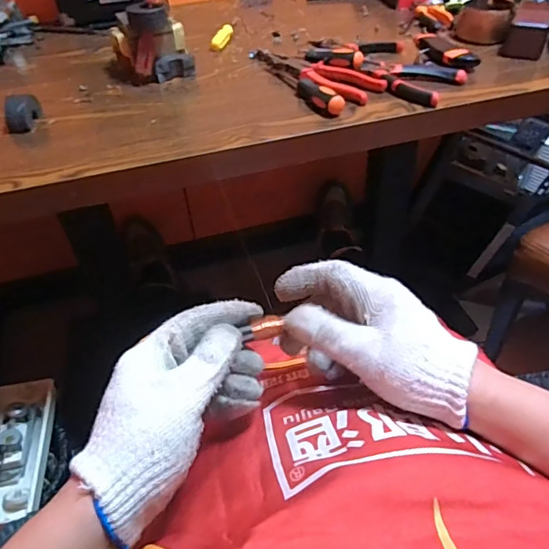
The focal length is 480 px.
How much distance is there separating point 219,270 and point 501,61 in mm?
768

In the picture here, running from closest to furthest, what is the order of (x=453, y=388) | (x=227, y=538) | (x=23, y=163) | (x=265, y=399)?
1. (x=227, y=538)
2. (x=453, y=388)
3. (x=265, y=399)
4. (x=23, y=163)

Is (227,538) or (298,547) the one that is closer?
(298,547)

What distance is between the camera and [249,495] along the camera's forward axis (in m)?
0.302

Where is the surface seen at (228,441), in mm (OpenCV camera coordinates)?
(-34, 125, 360)

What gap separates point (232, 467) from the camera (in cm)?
33.0

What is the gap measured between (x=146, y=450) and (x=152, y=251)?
0.975m

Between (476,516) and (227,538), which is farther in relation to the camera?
(227,538)

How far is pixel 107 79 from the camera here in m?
0.724

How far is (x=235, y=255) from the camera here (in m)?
1.233

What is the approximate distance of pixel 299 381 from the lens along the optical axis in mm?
395

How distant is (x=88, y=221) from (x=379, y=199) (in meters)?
0.656

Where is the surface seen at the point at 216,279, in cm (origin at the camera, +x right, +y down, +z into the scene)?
(-14.8, 1.4, 123.5)

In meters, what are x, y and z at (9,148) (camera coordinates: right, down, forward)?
(-0.326, -0.155, 0.590)

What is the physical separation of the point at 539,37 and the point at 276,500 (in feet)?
2.469

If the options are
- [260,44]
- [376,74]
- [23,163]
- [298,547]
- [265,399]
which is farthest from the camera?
[260,44]

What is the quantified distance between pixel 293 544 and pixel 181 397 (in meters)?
0.109

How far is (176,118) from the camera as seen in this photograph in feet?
2.071

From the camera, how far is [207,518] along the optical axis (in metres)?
0.304

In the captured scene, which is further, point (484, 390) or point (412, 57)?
point (412, 57)

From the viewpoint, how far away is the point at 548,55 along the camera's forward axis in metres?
0.736

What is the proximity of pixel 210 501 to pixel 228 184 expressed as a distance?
3.803ft

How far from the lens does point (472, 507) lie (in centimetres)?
25.9
